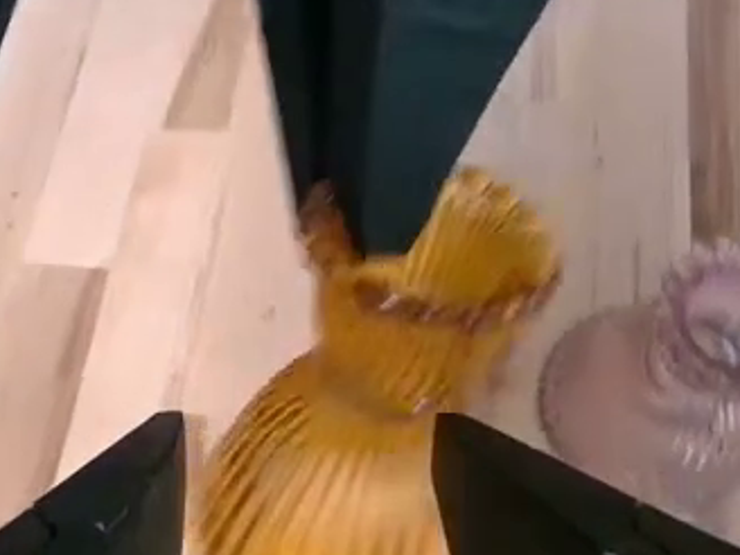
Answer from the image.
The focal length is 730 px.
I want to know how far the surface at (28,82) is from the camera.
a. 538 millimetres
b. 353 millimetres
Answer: b. 353 millimetres
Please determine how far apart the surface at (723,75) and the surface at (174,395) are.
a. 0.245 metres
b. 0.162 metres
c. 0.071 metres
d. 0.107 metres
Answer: a. 0.245 metres
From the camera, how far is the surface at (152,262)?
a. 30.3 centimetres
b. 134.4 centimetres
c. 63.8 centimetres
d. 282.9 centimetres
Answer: a. 30.3 centimetres
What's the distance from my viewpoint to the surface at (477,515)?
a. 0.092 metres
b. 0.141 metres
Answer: a. 0.092 metres
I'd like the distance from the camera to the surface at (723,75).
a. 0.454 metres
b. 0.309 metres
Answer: b. 0.309 metres
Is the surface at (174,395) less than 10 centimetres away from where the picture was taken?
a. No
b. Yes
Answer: a. No
